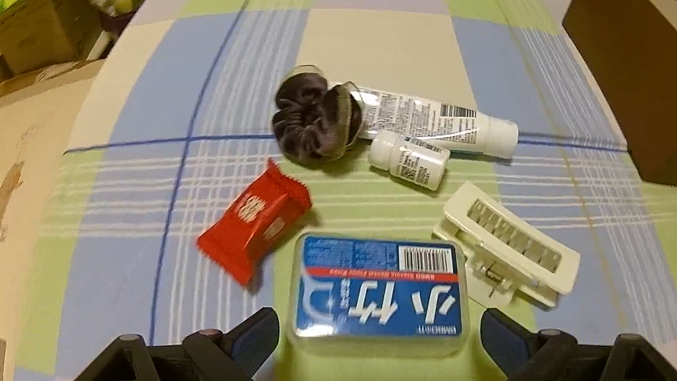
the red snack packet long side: 6.3 cm
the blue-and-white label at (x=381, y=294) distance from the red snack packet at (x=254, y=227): 7.4 cm
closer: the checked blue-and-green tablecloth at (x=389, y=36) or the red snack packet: the red snack packet
